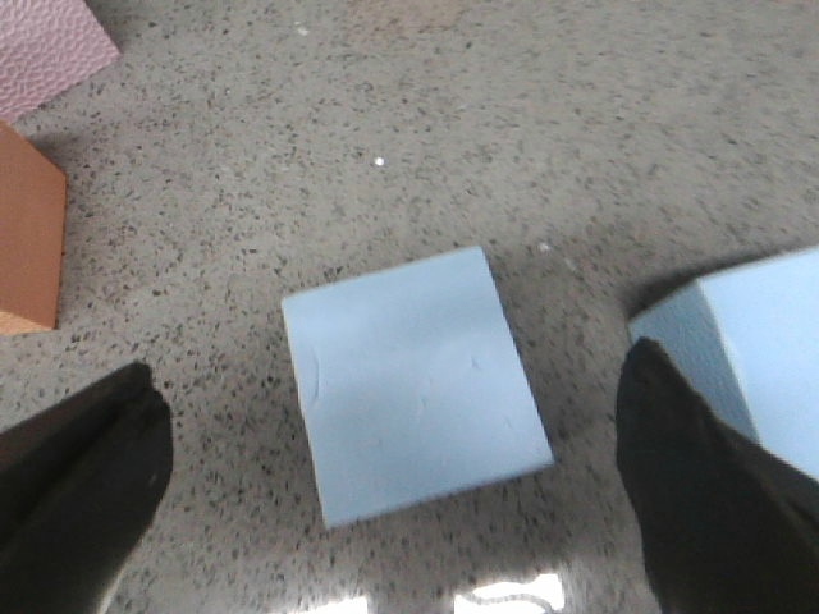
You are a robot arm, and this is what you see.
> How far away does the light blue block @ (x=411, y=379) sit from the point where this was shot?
It's 6.4 in away.
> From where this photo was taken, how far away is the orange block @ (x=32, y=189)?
It's about 8.6 in away.
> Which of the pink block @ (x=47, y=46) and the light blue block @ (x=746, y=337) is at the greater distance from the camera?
the pink block
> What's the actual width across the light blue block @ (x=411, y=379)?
Just about 2.3 in.
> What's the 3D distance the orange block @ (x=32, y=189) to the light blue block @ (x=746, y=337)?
Straight line: 9.0 in.
